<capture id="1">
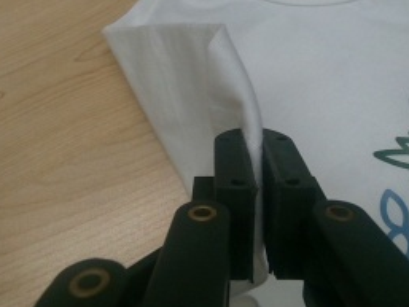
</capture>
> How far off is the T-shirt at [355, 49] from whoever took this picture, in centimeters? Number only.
16.7
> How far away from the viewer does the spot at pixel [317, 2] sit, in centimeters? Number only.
17.6
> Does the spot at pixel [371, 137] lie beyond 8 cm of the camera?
yes
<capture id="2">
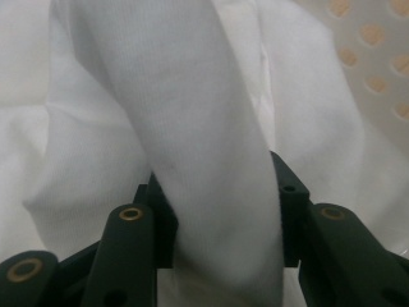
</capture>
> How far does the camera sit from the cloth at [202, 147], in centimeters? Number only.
7.0
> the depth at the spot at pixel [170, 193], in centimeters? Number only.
7.3
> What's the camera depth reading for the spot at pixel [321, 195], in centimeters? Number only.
11.0
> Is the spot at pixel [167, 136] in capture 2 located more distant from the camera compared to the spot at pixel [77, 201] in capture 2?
no
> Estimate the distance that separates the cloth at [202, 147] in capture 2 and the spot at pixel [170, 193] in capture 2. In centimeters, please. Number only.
1.5
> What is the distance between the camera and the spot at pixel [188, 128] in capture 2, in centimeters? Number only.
7.0
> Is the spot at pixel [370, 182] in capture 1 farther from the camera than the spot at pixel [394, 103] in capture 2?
yes
